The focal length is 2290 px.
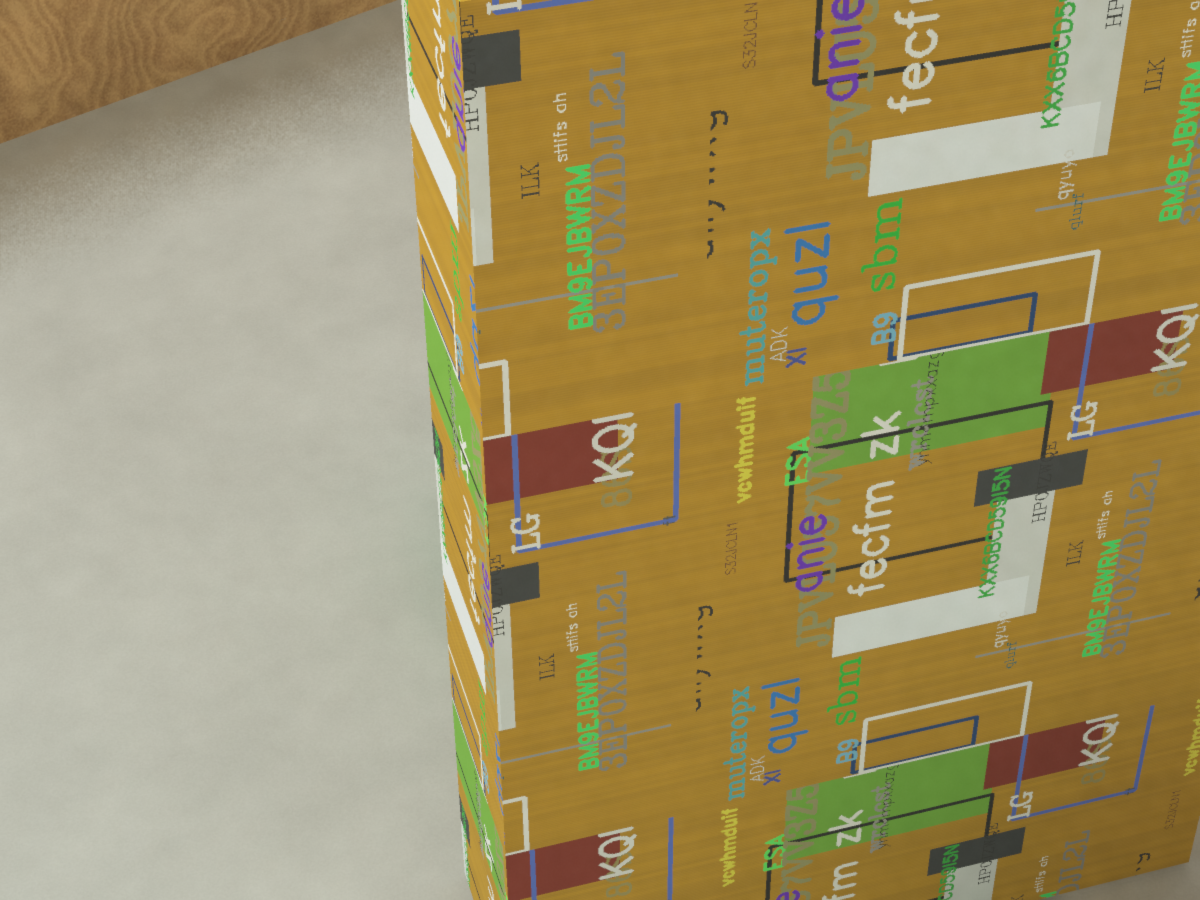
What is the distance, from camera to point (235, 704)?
70.7 centimetres

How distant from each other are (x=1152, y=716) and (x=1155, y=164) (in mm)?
180

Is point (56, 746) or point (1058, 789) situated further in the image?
point (56, 746)

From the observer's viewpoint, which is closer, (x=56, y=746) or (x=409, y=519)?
(x=56, y=746)

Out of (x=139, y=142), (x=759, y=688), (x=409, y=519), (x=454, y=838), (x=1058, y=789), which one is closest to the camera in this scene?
(x=759, y=688)

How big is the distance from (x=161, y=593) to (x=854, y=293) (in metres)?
0.336

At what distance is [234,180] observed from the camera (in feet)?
3.064

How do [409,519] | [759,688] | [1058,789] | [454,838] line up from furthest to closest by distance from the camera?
[409,519], [454,838], [1058,789], [759,688]

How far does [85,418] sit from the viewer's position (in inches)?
32.13

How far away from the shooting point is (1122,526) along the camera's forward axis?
0.557 meters

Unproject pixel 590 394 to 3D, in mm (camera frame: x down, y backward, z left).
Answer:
(-12, -482, 2)

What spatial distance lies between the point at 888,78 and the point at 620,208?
59 millimetres

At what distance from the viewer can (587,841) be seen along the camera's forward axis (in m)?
0.573

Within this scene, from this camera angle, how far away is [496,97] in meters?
0.431

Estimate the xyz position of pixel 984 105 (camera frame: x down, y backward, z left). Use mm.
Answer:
(-70, -465, -78)

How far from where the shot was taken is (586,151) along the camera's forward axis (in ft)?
1.456

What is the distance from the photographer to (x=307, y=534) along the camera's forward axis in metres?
0.767

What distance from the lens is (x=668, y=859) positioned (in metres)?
0.586

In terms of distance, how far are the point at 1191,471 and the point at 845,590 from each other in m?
0.089

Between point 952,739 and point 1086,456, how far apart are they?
0.092 metres

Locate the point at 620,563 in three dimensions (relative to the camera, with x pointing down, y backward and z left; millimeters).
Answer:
(26, -516, -5)

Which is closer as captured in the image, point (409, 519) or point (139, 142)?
point (409, 519)

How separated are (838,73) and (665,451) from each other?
3.73 inches
